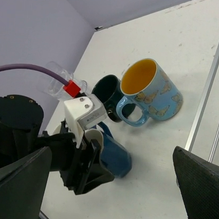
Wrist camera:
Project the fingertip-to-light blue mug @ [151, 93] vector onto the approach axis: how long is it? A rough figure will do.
About 0.20 m
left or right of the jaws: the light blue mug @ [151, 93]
Right
